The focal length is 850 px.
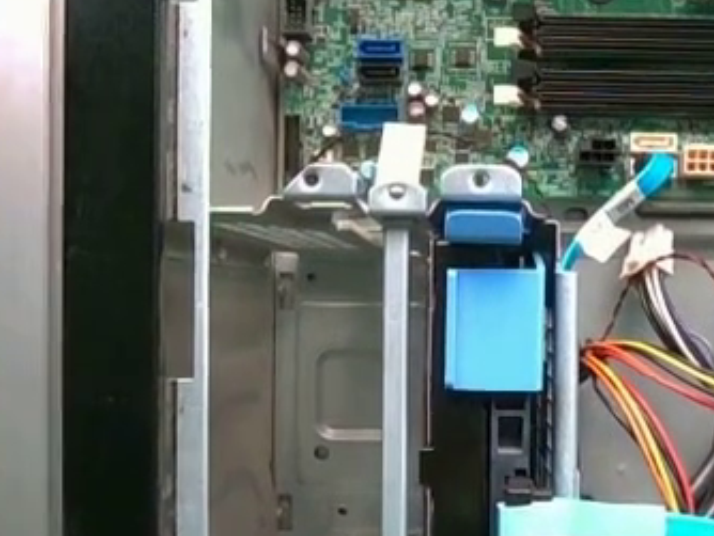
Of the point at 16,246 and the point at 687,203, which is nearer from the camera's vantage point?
the point at 687,203

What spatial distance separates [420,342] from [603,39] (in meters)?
0.178

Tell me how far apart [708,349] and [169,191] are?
0.200m

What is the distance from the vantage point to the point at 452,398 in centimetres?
18.2

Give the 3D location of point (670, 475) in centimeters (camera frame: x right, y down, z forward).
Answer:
(9.7, 6.5, 25.0)

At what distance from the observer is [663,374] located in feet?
0.838

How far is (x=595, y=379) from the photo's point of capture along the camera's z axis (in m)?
0.276

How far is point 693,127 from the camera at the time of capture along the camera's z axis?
304 millimetres

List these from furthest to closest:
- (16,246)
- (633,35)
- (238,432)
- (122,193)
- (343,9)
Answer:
1. (16,246)
2. (343,9)
3. (633,35)
4. (238,432)
5. (122,193)

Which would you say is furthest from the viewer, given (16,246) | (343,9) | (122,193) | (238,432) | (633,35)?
(16,246)

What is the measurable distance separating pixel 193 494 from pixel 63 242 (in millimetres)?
56

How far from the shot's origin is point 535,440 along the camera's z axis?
0.182 metres

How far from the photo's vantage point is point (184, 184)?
0.179 meters

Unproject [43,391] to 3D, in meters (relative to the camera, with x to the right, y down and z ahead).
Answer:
(-0.126, 0.051, 0.363)

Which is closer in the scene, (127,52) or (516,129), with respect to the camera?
(127,52)

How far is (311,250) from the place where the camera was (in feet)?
1.101

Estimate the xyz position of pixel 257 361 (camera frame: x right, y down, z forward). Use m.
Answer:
(-0.035, 0.034, 0.313)

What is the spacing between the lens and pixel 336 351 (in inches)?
13.35

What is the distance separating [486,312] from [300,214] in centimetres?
5.4

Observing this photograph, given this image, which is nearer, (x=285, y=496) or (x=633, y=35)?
(x=633, y=35)

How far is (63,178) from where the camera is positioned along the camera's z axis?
6.90 inches

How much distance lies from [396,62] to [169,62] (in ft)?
0.505
